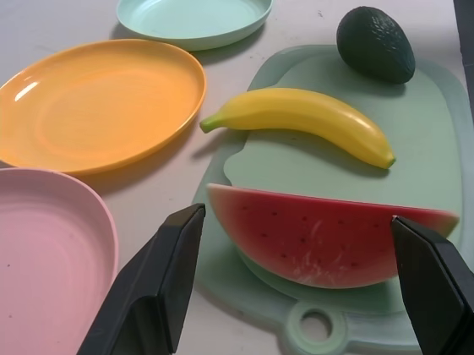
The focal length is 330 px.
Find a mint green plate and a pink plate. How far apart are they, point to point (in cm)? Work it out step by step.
Mint green plate: pixel (192, 24), depth ~ 43.8 cm
Pink plate: pixel (59, 243), depth ~ 24.0 cm
Gap in the image plane ~ 27.0 cm
Depth gap = 43.8 - 24.0 = 19.8 cm
Distance = sqrt(gap in the image plane**2 + depth gap**2) = sqrt(27.0**2 + 19.8**2) = 33.5 cm
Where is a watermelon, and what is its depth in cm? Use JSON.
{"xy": [322, 243], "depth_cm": 17.7}
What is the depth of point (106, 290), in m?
0.214
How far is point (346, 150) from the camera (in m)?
0.277
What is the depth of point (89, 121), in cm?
32.4
